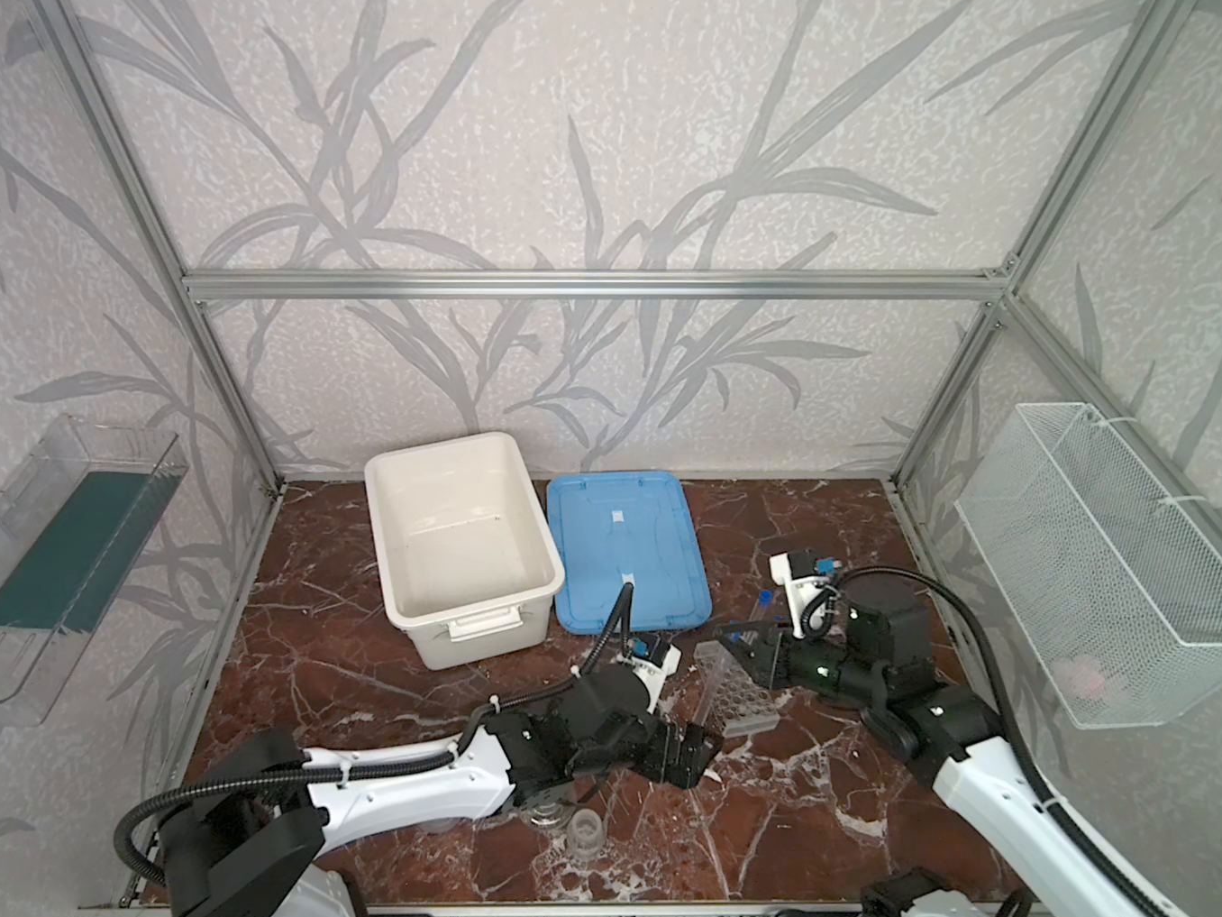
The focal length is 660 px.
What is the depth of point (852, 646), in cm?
62.0
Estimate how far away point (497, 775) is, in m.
0.555
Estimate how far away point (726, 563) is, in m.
1.115
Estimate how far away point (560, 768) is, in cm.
61.9
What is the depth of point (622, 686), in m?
0.620
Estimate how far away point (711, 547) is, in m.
1.130
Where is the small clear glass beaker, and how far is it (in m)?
(586, 843), 0.824 m
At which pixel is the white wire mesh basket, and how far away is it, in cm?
(1127, 603), 64.5 cm
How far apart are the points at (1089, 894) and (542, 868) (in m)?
0.553
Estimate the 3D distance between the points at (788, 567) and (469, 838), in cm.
51.4
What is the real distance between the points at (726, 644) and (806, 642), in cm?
9.8
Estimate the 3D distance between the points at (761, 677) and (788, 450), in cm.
69.3
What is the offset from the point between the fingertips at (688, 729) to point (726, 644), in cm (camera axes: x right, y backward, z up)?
3.7, 2.8, 10.4
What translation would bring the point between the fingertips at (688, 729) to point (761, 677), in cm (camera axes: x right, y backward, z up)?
5.4, 10.5, 8.3
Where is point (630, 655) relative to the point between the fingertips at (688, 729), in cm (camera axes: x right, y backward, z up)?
-7.8, 7.9, 10.0
